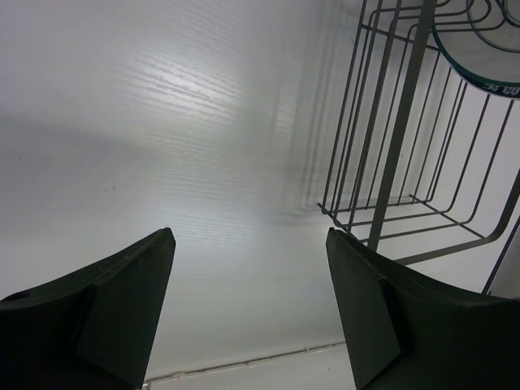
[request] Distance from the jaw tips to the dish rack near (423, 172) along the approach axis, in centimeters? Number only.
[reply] 23.8
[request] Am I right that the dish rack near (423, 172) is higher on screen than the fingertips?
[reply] yes
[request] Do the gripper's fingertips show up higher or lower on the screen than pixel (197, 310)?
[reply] higher
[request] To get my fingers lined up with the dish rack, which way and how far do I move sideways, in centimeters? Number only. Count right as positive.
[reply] +24.2
